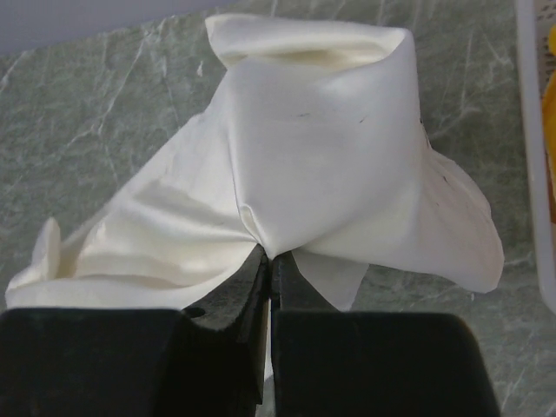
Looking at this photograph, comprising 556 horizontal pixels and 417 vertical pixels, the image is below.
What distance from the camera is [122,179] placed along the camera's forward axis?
20.79 inches

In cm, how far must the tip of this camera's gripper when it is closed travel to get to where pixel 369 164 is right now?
6.6

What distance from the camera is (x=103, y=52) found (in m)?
0.53

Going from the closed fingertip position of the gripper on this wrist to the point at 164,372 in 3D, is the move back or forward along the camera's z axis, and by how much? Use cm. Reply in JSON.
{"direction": "back", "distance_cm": 11.8}

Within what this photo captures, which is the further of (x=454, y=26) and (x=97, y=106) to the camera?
(x=97, y=106)

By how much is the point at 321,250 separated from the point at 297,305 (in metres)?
0.08

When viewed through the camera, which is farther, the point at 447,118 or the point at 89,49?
the point at 89,49

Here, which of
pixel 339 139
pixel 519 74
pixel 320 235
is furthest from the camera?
pixel 519 74

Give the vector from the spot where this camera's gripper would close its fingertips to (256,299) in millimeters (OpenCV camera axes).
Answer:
(-2, 5, -62)

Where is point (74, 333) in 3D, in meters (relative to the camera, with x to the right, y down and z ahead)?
(-0.020, 0.012, 0.033)

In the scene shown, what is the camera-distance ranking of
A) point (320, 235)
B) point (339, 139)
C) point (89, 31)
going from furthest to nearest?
point (89, 31) > point (339, 139) > point (320, 235)

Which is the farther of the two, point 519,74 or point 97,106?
point 97,106

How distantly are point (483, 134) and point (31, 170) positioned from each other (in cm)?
68.6

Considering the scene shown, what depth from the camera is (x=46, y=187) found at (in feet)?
1.85

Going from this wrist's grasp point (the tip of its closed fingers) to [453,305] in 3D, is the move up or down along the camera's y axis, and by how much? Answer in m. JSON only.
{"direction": "down", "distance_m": 0.103}

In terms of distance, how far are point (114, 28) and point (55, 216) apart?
317 mm

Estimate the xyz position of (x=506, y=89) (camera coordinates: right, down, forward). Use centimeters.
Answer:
(26.4, -14.0, 40.3)

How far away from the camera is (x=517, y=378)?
403mm

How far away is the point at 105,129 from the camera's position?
53.4 cm

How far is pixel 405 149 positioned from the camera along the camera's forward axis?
0.17m

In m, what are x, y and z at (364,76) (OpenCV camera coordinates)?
(0.045, -0.075, 0.194)

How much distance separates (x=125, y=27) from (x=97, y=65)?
75 mm

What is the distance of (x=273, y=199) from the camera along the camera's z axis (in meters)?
0.16

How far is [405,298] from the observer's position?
1.416ft

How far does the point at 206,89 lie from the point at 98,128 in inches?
7.57

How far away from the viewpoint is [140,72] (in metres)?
0.52

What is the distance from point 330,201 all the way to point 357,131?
1.80 inches
